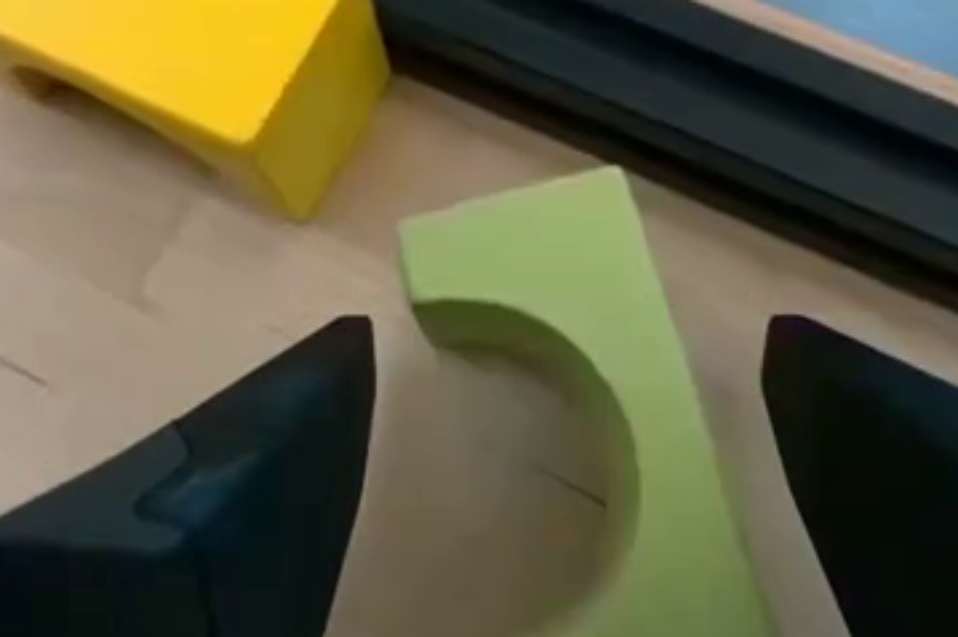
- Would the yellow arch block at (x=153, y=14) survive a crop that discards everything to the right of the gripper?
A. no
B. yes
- B
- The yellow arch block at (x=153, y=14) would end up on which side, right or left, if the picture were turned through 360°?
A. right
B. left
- B
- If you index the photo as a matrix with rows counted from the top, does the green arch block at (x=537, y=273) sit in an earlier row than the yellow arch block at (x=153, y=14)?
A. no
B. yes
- A
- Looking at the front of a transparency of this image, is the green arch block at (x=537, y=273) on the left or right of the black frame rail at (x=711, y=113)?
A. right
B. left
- B
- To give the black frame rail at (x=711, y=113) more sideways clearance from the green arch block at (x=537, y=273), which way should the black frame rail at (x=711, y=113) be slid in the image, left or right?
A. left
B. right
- B
